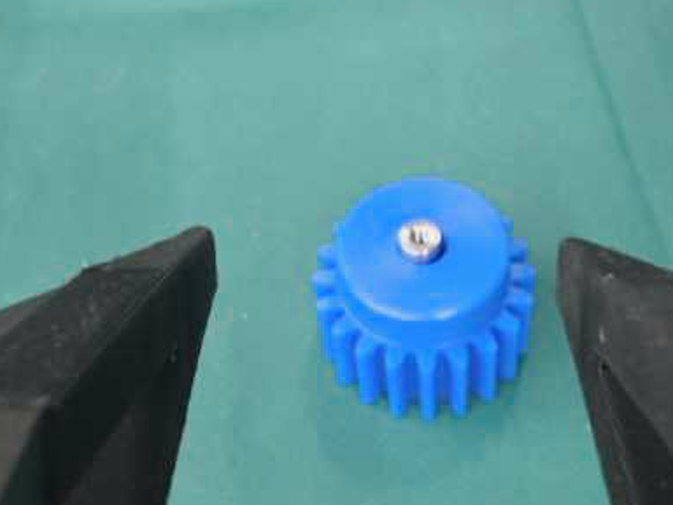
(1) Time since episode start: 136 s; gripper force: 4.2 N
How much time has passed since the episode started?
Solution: 136 s
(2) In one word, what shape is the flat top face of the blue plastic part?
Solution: Circular
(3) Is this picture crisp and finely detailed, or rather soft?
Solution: Rather soft
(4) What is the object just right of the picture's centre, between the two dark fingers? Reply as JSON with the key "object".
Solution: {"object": "gear"}
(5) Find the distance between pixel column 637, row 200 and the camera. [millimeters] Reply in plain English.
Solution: The photo places pixel column 637, row 200 at a depth of 378 millimeters.
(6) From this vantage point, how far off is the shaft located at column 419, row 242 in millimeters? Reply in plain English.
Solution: In this image, the depth of the shaft located at column 419, row 242 is roughly 324 millimeters.
